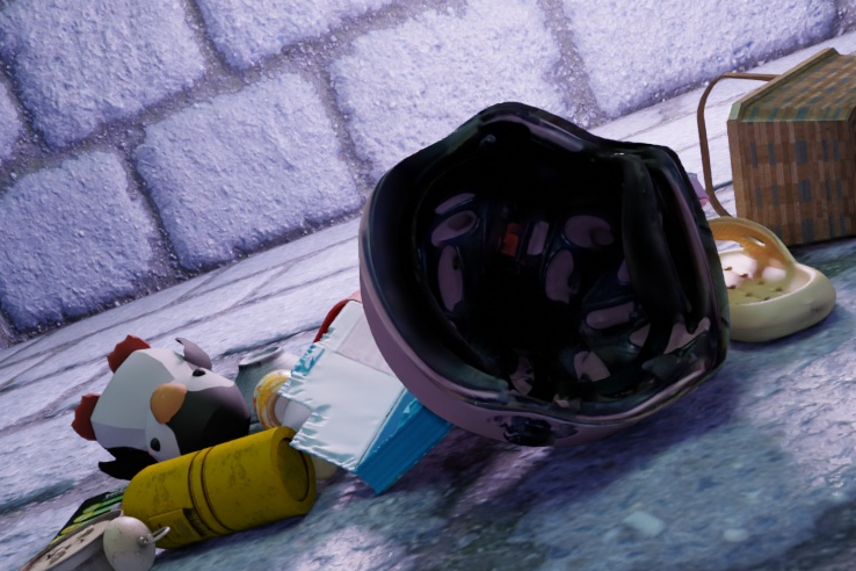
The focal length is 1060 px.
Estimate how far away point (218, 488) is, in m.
0.800
